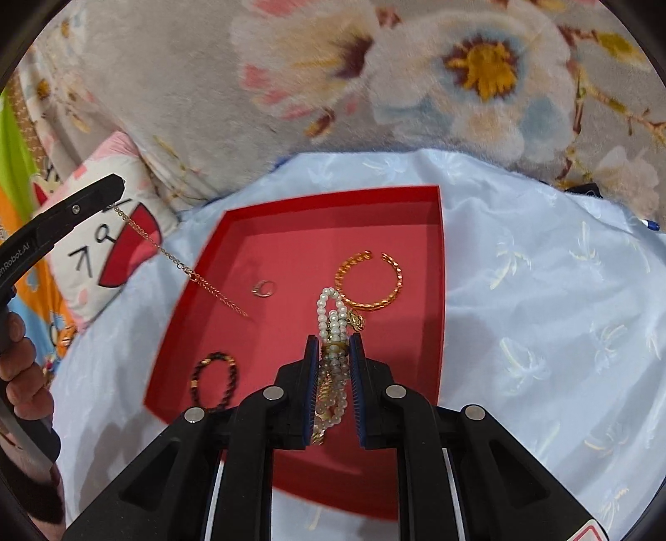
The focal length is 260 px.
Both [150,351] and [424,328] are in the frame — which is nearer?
[424,328]

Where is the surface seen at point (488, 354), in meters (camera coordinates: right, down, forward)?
(0.116, 0.056, 0.164)

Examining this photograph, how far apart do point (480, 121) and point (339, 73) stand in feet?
0.483

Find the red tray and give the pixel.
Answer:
[433,233]

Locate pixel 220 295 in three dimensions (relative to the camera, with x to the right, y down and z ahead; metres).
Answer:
(-0.129, 0.017, 0.272)

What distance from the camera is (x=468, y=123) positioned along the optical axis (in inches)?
7.78

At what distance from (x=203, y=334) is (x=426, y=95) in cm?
34.2

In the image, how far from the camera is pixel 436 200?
0.666 ft

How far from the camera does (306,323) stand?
0.224 metres

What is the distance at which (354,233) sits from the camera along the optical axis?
26.1 cm

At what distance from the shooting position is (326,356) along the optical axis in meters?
0.122

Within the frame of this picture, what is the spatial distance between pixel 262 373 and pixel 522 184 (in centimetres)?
30.7

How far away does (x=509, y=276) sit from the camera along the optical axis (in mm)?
176

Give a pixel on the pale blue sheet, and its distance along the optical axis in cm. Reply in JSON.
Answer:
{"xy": [541, 291], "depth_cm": 15.9}

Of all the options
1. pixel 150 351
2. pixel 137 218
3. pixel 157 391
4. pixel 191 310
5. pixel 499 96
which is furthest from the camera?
pixel 137 218

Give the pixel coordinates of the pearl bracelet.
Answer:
[331,329]

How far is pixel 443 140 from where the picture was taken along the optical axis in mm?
230

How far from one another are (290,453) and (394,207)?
23.0 cm

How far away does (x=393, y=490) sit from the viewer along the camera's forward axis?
12.9 cm

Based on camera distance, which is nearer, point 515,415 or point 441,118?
point 515,415
